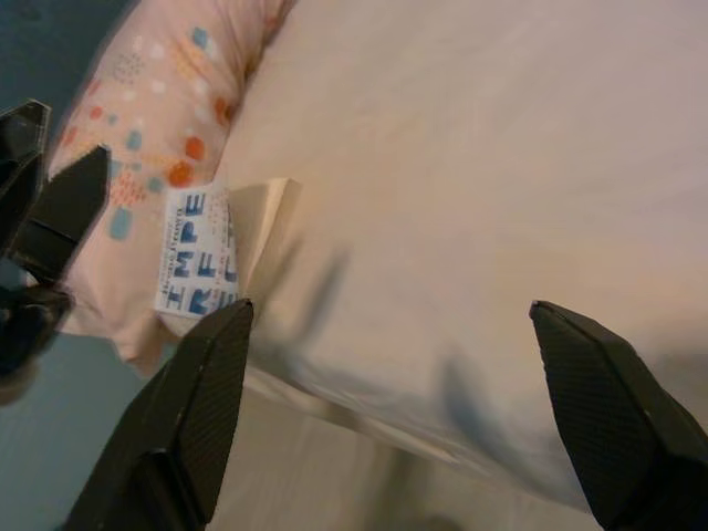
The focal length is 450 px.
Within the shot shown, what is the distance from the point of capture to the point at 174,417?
0.07 m

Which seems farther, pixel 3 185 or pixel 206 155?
pixel 206 155

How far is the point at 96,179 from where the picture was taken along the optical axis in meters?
0.21

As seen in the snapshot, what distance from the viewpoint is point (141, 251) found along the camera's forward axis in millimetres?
519

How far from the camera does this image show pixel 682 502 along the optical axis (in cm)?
6.6

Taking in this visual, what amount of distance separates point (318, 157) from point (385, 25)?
149 mm

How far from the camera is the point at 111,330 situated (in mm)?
497

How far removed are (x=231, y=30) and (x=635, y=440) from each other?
68.5 centimetres

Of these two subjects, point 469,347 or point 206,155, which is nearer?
point 469,347

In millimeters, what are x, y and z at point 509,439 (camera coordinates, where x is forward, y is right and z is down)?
(179, 63, 73)

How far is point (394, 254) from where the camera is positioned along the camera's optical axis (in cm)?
26.0

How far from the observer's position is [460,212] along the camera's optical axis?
23.3cm

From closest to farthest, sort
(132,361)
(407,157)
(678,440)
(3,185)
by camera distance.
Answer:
(678,440)
(3,185)
(407,157)
(132,361)

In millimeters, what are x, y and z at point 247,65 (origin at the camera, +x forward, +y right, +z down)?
(650, -156, -282)

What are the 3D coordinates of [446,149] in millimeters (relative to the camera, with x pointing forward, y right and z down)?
(265, 55, -65)

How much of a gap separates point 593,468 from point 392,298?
0.17 m

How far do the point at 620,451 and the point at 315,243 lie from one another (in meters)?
0.27

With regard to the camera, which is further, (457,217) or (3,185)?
(457,217)

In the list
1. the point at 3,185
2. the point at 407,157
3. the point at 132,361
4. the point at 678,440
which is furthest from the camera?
the point at 132,361

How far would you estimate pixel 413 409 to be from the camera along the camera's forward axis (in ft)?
0.73

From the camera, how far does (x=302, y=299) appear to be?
31.4cm

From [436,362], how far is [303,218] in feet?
0.64

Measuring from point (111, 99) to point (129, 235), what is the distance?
19.3 cm
